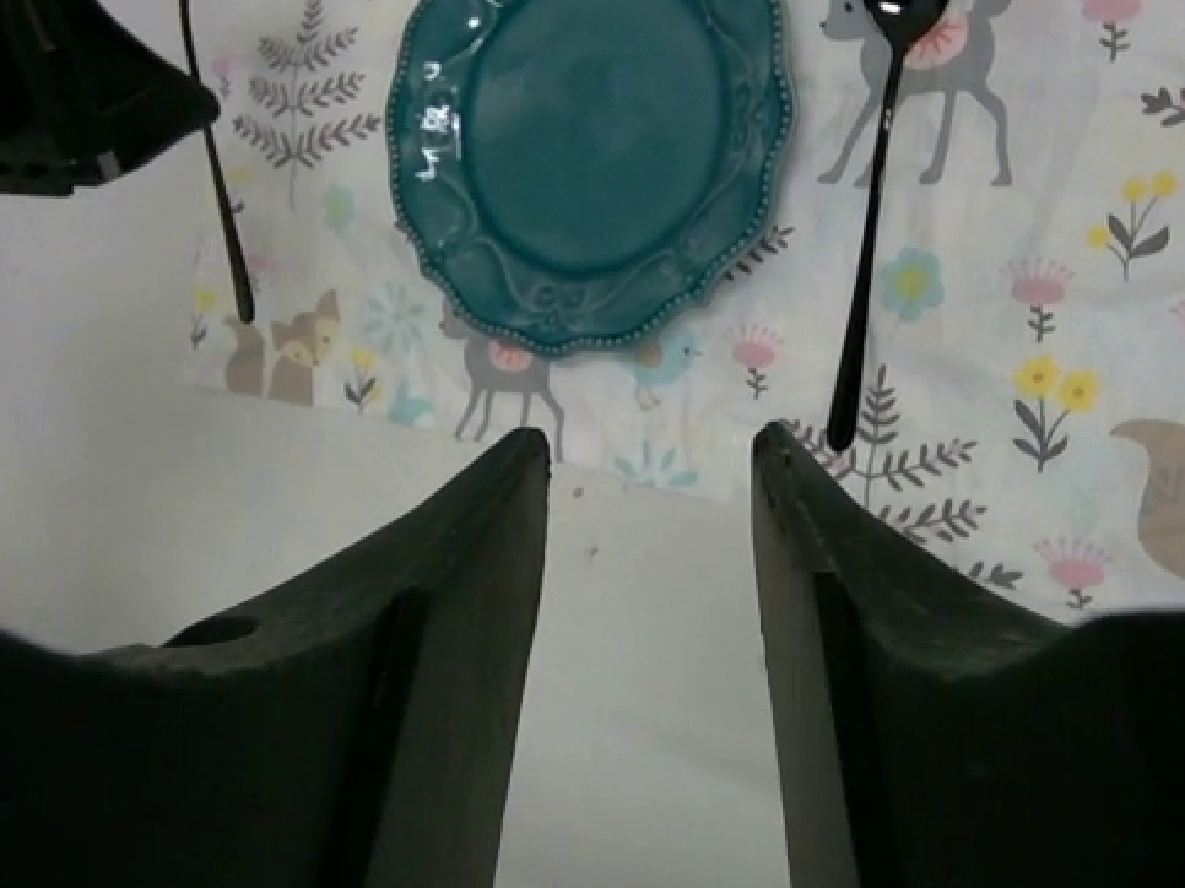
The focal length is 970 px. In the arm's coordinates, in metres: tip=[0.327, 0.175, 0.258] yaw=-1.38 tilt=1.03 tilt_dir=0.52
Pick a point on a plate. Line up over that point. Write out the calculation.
Plate: at (592, 91)
Where the gripper would land: (968, 412)
Offset right in the picture ≈ -0.153 m
Offset up in the picture ≈ 0.139 m
Picture right, in the arm's axes = (cos(yaw), sin(yaw)) = (cos(-1.38), sin(-1.38)) = (0.190, -0.982)
Picture up, in the arm's axes = (-sin(yaw), cos(yaw)) = (0.982, 0.190)
Move = offset right * picture right + offset up * picture up = -0.153 * (0.190, -0.982) + 0.139 * (0.982, 0.190) = (0.107, 0.177) m
Goal = tip + move = (0.327, 0.175) + (0.107, 0.177) = (0.434, 0.352) m
Distance to move = sqrt(0.107^2 + 0.177^2) = 0.207 m
Lined up to begin with (within 0.02 m)? 0.207 >= 0.02, so no
